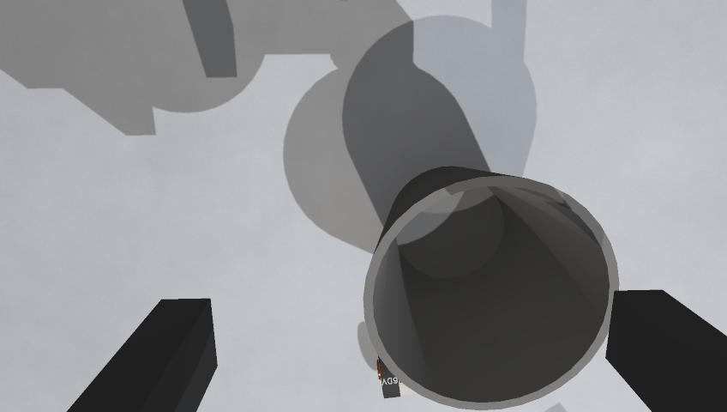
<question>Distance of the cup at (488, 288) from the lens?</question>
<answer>~8.5 inches.</answer>
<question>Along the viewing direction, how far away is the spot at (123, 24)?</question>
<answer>~8.1 inches.</answer>
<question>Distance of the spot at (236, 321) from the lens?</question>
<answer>~9.6 inches.</answer>
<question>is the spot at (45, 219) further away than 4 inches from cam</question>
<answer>Yes.</answer>
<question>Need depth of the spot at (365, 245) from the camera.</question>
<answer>~9.2 inches.</answer>
